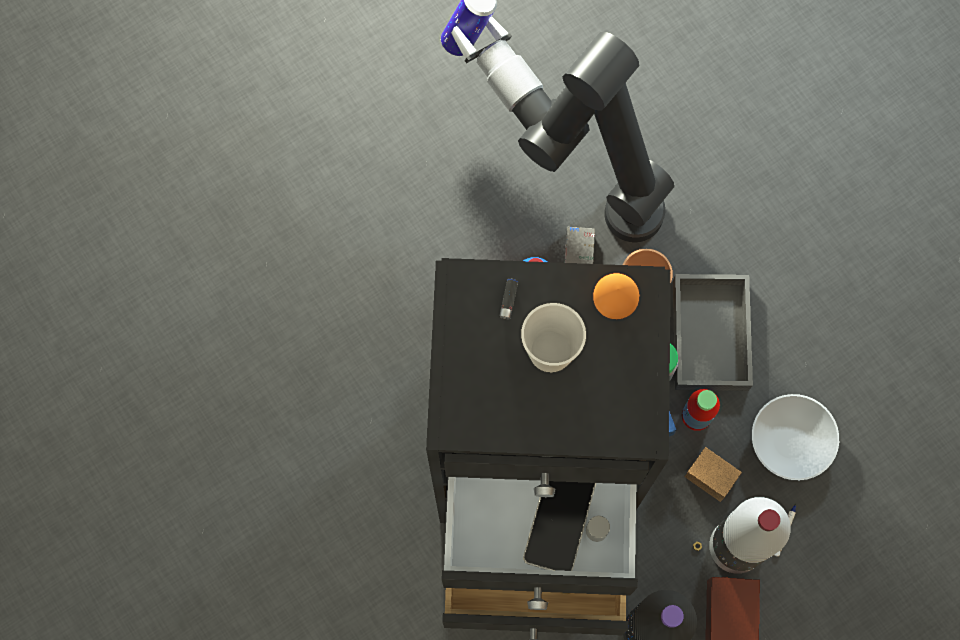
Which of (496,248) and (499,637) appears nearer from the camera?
(499,637)

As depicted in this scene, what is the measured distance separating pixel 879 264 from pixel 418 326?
0.787 metres

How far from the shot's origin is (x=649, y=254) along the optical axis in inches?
103.47

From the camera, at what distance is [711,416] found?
2538mm

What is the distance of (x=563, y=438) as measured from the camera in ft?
6.424

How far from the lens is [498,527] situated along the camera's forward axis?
2.183 meters

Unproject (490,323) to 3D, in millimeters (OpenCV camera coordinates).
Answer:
(13, 4, 1996)

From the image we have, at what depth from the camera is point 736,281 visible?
2.666 metres

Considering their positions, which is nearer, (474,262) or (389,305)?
(474,262)

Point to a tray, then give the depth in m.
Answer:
(712, 332), 2.666 m

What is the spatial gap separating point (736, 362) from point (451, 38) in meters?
0.712

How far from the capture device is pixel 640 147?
2.465 metres

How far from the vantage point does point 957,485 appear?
2602 millimetres

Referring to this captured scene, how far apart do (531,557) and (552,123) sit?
67.2cm

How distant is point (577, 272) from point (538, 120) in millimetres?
509

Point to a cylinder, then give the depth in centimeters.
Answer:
(597, 528), 214.1 centimeters

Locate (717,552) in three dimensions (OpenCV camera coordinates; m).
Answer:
(0.374, 0.366, 2.512)

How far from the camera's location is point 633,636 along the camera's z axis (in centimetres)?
239.9

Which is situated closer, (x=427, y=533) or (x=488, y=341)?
(x=488, y=341)
